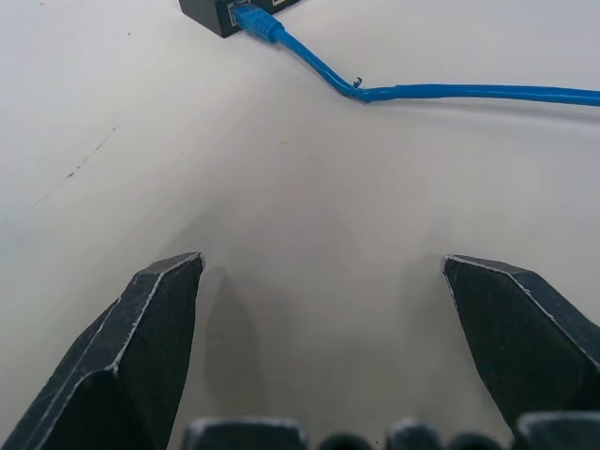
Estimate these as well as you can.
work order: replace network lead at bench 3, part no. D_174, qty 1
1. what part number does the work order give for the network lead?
the part number is D_174.
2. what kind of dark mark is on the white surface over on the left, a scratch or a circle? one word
scratch
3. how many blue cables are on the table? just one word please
one
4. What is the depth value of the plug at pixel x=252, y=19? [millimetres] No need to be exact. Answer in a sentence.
Relative to the camera, the plug at pixel x=252, y=19 sits at a depth of 174 mm.
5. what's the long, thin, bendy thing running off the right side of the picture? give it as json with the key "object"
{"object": "cable"}
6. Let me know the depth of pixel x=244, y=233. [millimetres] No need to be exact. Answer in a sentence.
From where the picture was taken, pixel x=244, y=233 is about 115 mm away.
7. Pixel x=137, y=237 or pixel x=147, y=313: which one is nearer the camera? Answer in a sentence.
Out of pixel x=137, y=237 and pixel x=147, y=313, closest to the camera is pixel x=147, y=313.
